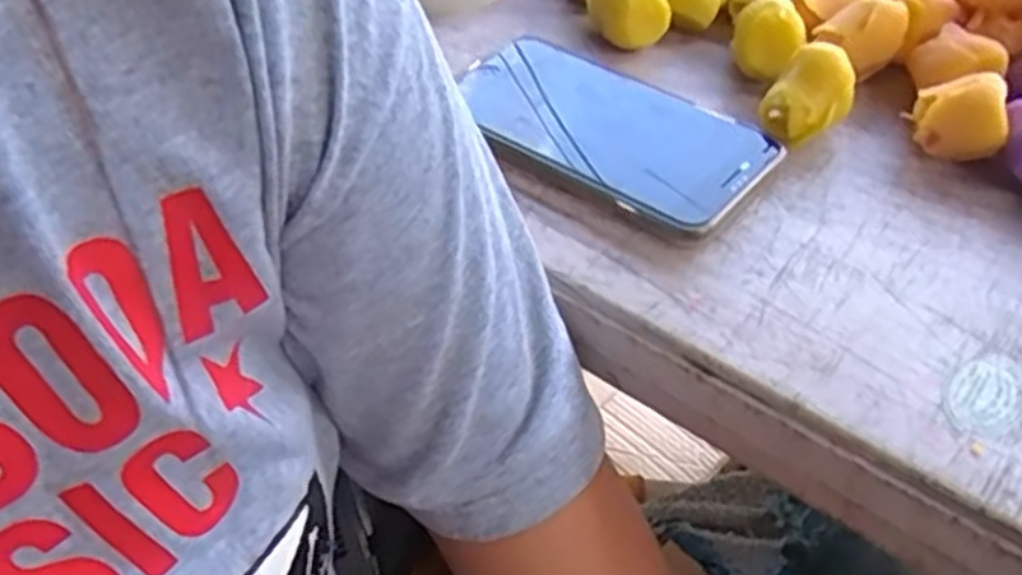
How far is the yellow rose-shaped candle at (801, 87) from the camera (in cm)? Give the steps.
Edges: (845, 51), (775, 139)
True size across the view ≈ 5.1 cm
Size in pixels = √((845 − 775)² + (139 − 51)²) = 112 px
Focal length ≈ 910 px
Depth = focal length × true size ÷ size in pixels = 910 × 5.1 ÷ 112 = 41.4 cm
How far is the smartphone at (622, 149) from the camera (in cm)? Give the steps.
Edges: (464, 77), (749, 193)
True size across the view ≈ 14.2 cm
Size in pixels = √((749 − 464)² + (193 − 77)²) = 308 px
Depth = focal length × true size ÷ size in pixels = 910 × 14.2 ÷ 308 = 42.0 cm
